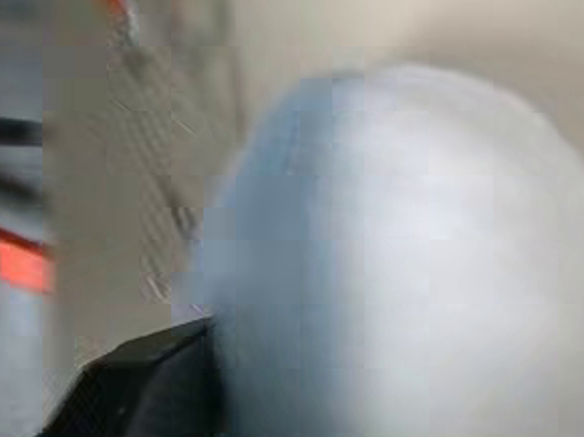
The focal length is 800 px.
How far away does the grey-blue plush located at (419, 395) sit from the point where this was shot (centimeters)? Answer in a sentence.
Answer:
From the viewpoint of this photo, the grey-blue plush located at (419, 395) is 8.0cm away.
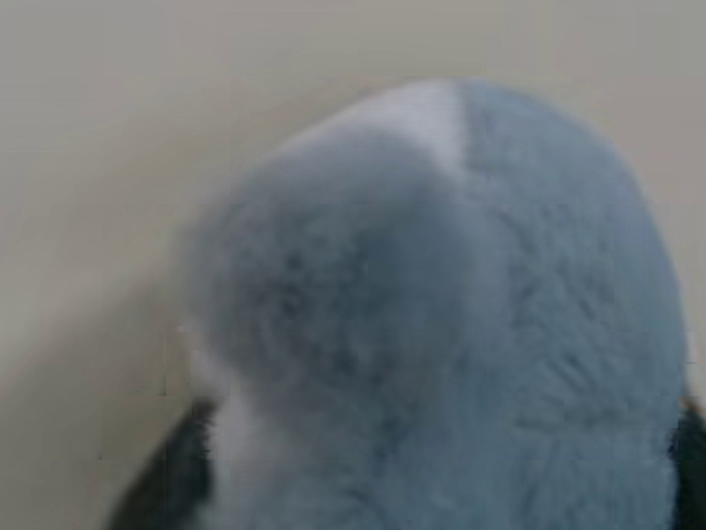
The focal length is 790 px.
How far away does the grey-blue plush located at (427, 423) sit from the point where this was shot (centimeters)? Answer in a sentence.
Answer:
From the viewpoint of this photo, the grey-blue plush located at (427, 423) is 6.1cm away.
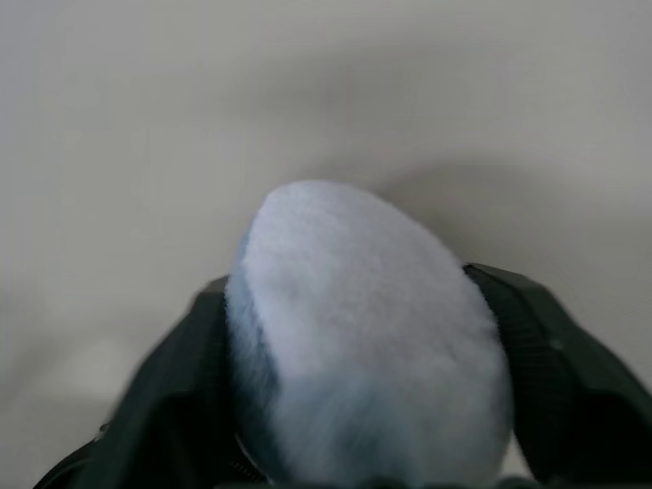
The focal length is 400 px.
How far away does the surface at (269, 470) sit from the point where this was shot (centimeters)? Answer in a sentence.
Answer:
From the viewpoint of this photo, the surface at (269, 470) is 6.4cm away.
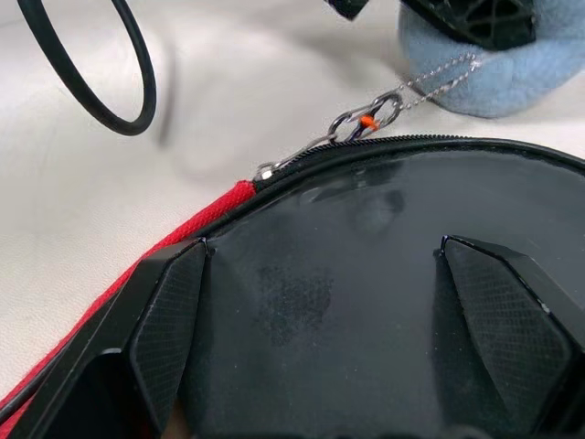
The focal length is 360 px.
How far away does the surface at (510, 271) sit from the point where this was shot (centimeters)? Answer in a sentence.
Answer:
From the viewpoint of this photo, the surface at (510, 271) is 7.3cm away.
